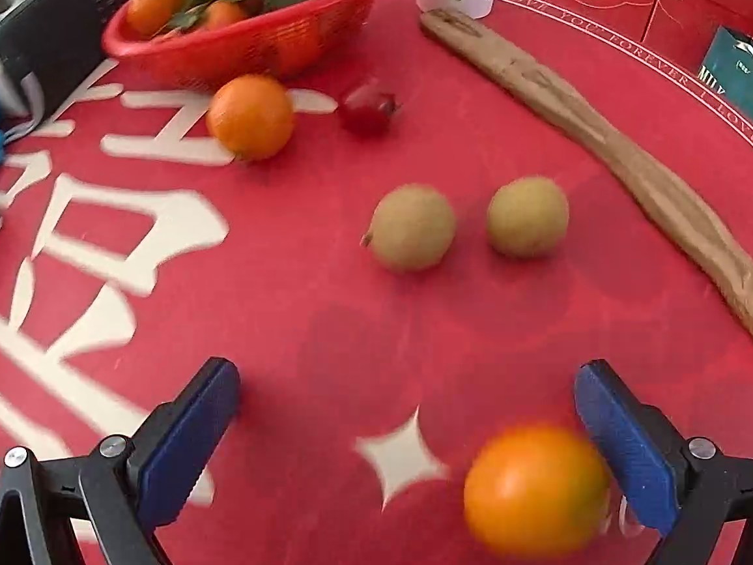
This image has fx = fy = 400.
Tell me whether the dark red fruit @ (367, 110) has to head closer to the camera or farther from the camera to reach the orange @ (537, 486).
Closer.
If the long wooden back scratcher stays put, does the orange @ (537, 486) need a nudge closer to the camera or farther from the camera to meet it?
Farther.
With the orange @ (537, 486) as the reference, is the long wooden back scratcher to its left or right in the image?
Right.
